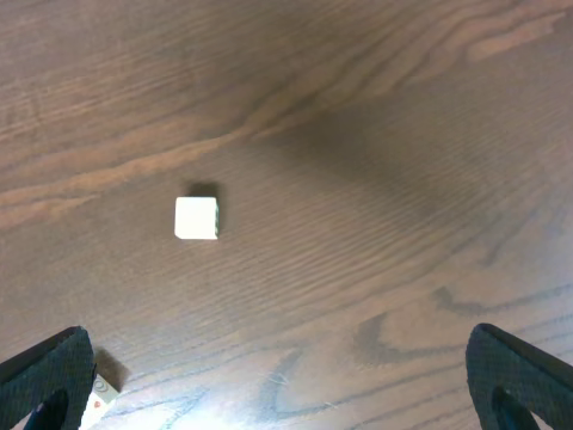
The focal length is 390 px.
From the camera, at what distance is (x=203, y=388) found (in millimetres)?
305

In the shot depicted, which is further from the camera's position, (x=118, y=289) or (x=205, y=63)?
(x=205, y=63)

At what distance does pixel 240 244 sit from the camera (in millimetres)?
328

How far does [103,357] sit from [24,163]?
0.179 meters

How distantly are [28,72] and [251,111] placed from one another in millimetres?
205

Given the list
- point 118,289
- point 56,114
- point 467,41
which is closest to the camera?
point 118,289

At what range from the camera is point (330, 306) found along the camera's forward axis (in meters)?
0.325

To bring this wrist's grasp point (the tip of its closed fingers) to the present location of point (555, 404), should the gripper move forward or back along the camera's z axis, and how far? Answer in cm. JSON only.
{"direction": "back", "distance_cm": 3.0}

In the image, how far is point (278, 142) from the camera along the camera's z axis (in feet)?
1.138

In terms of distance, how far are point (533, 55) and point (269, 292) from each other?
0.346 metres

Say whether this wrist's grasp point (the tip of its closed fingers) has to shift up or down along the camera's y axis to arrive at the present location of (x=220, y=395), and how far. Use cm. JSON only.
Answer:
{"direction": "down", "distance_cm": 10.9}

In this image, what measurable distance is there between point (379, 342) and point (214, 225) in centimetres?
16.6

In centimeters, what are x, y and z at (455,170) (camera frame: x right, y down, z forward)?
(15.4, -4.1, 35.7)

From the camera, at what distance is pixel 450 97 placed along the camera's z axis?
37.0 centimetres

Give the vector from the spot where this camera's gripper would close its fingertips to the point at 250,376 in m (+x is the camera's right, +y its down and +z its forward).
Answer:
(-0.026, 0.095, 0.215)

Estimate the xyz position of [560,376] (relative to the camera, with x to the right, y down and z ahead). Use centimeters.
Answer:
(4.7, 2.8, 6.7)

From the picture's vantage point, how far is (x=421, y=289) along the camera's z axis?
0.334 m

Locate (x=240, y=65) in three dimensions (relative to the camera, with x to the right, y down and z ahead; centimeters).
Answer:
(-4.3, -13.9, 35.7)

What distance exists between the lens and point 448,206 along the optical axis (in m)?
0.350

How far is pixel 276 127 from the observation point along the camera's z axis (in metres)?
0.349

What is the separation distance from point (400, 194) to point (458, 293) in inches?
3.87

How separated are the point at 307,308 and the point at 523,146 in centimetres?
25.3

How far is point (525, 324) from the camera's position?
1.108 feet

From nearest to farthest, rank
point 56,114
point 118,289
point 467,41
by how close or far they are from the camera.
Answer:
1. point 118,289
2. point 56,114
3. point 467,41

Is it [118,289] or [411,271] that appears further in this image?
[411,271]

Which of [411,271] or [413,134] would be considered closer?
[411,271]

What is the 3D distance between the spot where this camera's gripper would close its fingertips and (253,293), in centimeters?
23.0
